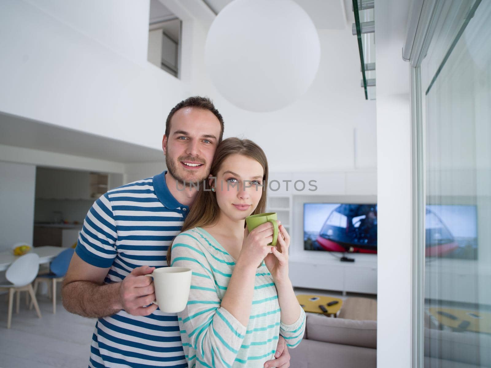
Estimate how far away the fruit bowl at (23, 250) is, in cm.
434.0
